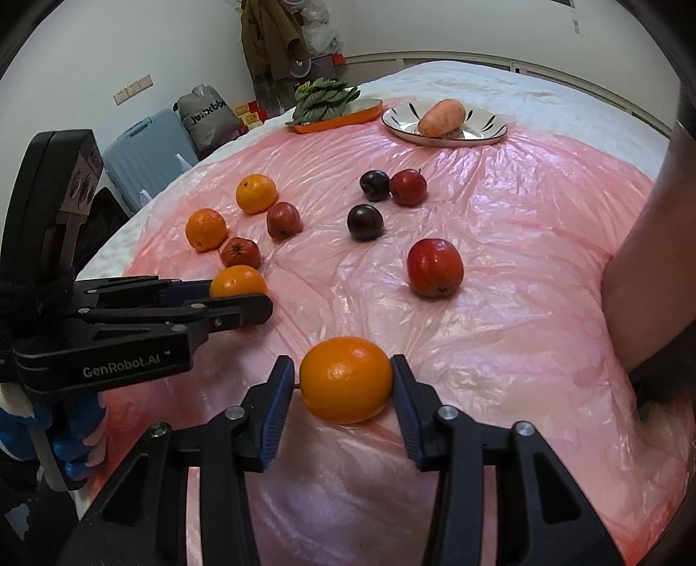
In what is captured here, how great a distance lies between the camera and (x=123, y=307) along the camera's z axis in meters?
0.127

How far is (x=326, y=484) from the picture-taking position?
9.5cm

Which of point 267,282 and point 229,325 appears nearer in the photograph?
point 229,325

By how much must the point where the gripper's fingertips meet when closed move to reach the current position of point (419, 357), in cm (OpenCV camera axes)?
(3.8, -0.4, -0.1)

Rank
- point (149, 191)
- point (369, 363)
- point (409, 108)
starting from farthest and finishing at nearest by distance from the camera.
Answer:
point (149, 191), point (409, 108), point (369, 363)

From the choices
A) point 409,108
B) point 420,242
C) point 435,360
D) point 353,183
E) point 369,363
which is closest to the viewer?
point 369,363

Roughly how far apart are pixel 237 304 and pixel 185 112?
155.7 centimetres

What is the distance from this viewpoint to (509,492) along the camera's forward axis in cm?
4.5

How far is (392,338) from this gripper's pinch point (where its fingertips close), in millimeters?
30

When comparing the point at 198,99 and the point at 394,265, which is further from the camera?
the point at 198,99

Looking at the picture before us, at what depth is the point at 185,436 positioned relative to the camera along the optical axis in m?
0.066

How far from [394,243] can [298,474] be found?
157 mm

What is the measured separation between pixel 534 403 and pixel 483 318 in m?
0.056

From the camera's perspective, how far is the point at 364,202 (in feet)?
0.760

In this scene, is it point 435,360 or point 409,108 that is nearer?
point 435,360

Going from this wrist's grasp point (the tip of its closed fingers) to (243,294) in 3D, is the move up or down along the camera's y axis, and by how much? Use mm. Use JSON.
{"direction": "up", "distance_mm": 35}

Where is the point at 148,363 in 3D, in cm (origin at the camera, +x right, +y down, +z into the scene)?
(-6.7, 2.5, 7.3)

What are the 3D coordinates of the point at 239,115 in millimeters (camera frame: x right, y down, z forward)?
(-690, -1206, 1450)

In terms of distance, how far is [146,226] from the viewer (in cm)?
32.3

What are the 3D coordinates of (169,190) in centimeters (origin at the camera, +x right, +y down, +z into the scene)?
(-32.4, -19.2, 40.5)

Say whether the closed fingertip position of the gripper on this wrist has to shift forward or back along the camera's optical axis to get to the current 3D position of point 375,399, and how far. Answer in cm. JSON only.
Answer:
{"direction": "back", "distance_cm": 3.2}

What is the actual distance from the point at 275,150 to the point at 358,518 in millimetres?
405

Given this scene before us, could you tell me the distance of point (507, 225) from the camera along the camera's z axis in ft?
0.560

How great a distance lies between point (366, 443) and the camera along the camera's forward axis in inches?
4.16

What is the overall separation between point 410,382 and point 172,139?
1525 millimetres

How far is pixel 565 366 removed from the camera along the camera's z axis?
0.102m

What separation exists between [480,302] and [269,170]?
0.284 meters
